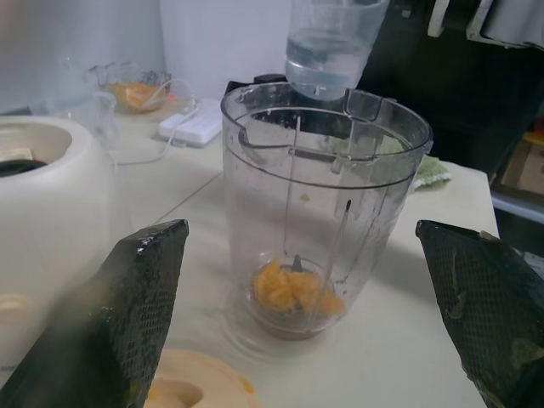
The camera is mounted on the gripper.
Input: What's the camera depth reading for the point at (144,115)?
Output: 629 mm
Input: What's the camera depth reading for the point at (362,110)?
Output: 243 mm
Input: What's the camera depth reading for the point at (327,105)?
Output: 251 mm
